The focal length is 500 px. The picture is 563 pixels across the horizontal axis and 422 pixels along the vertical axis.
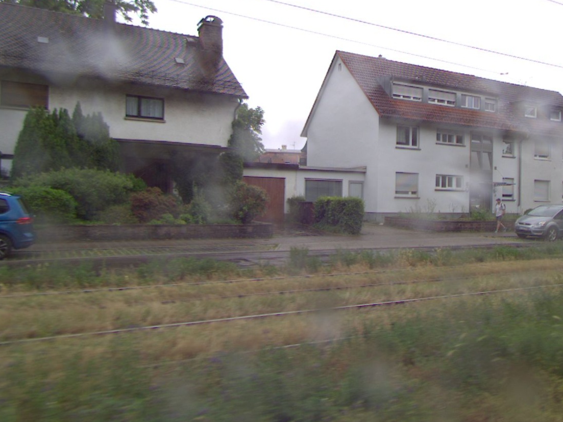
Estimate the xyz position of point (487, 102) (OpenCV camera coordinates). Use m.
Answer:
(14.48, -7.35, 33.86)

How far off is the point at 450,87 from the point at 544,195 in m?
10.8

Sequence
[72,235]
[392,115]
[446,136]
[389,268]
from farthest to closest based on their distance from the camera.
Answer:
1. [446,136]
2. [392,115]
3. [72,235]
4. [389,268]

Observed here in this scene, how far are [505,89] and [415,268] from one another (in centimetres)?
3220

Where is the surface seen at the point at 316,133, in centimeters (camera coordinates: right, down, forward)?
(256, -529, 3546)

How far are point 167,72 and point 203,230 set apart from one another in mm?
8482

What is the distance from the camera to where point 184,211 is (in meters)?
20.1

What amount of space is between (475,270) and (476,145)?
920 inches

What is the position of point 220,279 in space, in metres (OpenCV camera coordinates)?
(-1.10, 1.21, 9.46)

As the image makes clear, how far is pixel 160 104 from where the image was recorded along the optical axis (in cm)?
2379

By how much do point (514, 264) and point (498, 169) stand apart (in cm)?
2359

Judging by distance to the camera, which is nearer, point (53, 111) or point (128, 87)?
point (53, 111)

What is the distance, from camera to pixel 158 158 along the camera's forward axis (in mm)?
23629

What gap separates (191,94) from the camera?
79.4 feet

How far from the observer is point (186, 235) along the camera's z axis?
19212 millimetres

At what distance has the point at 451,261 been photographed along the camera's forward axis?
39.5ft

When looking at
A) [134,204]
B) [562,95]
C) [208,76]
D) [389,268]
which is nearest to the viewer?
[389,268]

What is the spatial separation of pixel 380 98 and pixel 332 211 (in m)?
9.65

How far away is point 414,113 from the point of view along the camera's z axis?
29354mm

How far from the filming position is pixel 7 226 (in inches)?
531

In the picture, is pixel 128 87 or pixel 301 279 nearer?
pixel 301 279

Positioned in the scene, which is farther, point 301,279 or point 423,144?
point 423,144

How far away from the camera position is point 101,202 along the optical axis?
19347 millimetres
